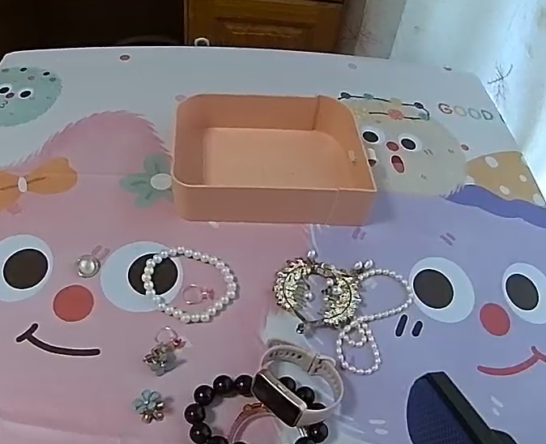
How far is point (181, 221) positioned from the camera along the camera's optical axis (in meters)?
0.443

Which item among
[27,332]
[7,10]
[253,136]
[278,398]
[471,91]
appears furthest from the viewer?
[7,10]

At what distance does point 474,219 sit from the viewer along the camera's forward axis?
1.618 feet

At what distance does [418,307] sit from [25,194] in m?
0.379

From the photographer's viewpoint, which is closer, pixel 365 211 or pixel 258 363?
pixel 258 363

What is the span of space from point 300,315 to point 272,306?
2.4 centimetres

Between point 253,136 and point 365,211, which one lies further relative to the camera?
point 253,136

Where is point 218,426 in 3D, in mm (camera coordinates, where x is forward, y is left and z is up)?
(333, 36, -146)

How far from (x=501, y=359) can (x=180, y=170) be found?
339 millimetres

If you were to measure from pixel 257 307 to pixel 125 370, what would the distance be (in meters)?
0.116

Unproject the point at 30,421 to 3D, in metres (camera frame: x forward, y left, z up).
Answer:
(0.311, 0.172, -0.147)

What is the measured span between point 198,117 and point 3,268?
0.802 feet

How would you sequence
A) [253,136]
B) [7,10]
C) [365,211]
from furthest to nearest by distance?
[7,10] > [253,136] > [365,211]

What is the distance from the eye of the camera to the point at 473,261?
0.458 meters

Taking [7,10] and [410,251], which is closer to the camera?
[410,251]

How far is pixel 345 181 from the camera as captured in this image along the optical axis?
1.629 ft

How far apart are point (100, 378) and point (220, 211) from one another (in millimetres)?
177

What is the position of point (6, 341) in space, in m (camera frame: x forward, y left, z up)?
(0.346, 0.209, -0.095)

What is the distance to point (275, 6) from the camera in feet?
3.266

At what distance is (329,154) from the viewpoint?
51.9 cm

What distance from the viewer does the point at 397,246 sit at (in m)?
0.456

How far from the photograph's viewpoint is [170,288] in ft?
1.307

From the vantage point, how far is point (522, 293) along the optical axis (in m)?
0.442
